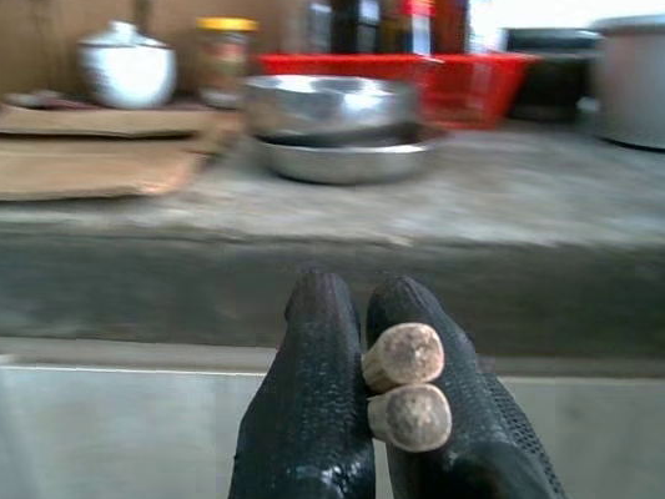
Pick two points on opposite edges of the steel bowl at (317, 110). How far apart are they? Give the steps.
Real size ≈ 13.4 cm
Edge pixels: (245, 110), (418, 110)
Apparent size = 418 - 245 = 173 px
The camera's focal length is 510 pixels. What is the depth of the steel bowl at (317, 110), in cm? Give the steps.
Distance from the camera = focal length · real size / apparent size = 510 · 13.4 / 173 = 39.5 cm
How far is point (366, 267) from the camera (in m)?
0.29
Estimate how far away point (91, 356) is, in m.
0.33
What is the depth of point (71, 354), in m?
0.33
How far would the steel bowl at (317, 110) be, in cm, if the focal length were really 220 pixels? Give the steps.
Distance from the camera = focal length · real size / apparent size = 220 · 13.4 / 173 = 17.0 cm
